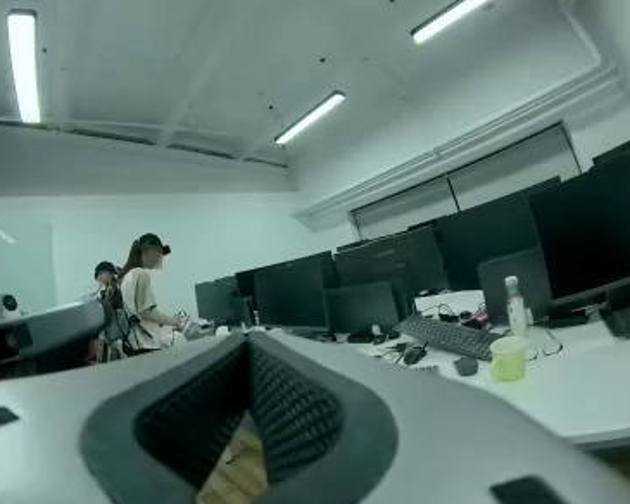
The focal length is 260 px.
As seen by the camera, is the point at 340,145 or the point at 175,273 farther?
the point at 340,145

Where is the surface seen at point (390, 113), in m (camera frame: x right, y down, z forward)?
(1.248, -2.057, 3.673)

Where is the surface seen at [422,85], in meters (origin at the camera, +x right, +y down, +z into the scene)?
(1.653, -2.278, 3.260)

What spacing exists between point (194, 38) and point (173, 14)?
33.7cm

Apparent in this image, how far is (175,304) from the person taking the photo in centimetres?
289.3

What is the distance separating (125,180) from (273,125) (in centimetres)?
240.3

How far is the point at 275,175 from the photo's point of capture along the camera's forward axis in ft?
15.982

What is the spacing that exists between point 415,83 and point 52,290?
5.329m

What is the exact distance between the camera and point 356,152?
4190 millimetres

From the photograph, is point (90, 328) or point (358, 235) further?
point (358, 235)

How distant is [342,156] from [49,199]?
4418 mm

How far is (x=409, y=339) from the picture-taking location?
44.69 inches

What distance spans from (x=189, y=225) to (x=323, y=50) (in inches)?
114.66

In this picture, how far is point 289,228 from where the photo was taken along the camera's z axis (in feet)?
15.276

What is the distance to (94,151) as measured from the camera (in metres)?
2.482

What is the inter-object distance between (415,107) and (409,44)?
91.7cm

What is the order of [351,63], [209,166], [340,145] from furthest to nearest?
[340,145], [209,166], [351,63]

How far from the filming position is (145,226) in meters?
2.830

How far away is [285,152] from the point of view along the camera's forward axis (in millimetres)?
5018

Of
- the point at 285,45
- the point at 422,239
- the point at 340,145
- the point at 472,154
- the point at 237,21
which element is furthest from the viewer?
the point at 340,145

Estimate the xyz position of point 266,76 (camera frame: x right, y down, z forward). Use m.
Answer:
(-0.533, -2.198, 2.775)

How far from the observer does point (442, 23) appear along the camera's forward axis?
184.3 centimetres

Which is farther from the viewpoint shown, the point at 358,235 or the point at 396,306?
the point at 358,235
